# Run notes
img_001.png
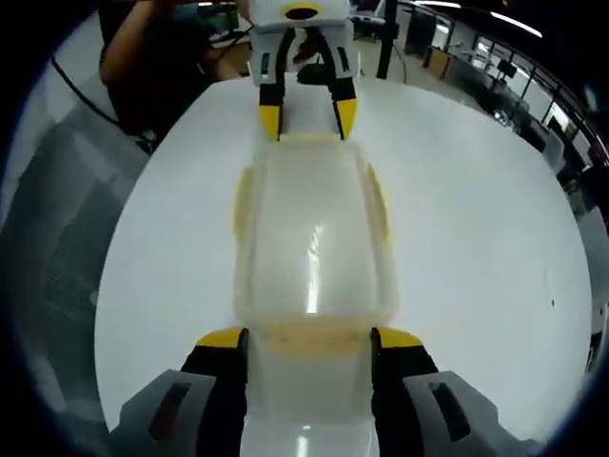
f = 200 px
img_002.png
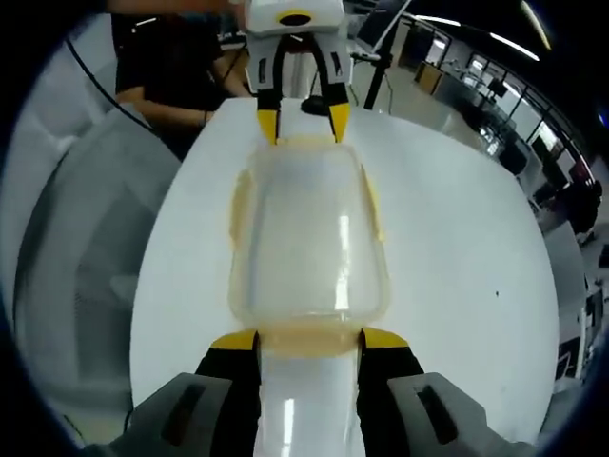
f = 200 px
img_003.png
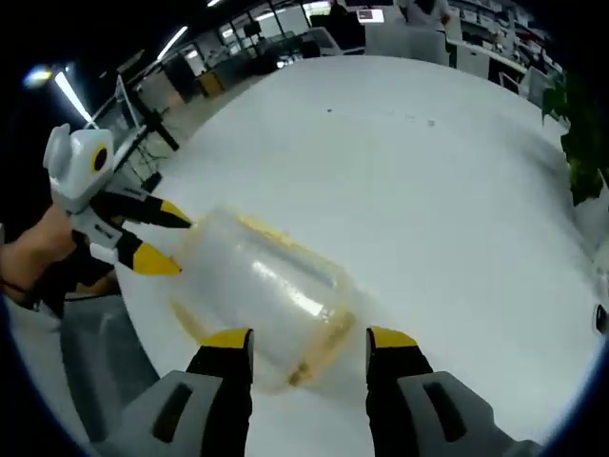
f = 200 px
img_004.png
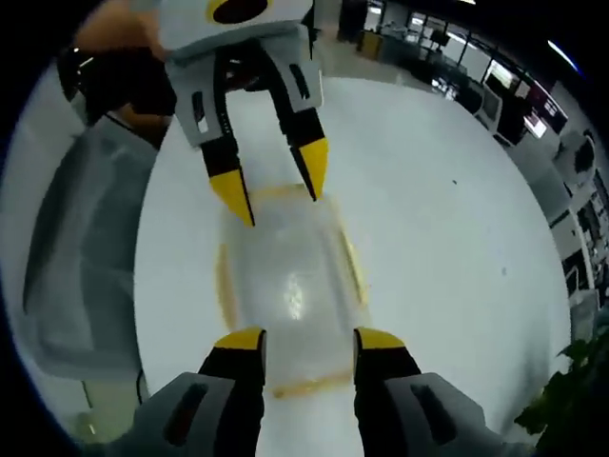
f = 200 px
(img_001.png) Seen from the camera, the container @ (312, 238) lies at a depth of 15 centimetres.
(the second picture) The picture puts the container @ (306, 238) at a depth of 19 centimetres.
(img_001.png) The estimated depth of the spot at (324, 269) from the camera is 14 centimetres.
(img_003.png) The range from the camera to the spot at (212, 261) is 26 centimetres.
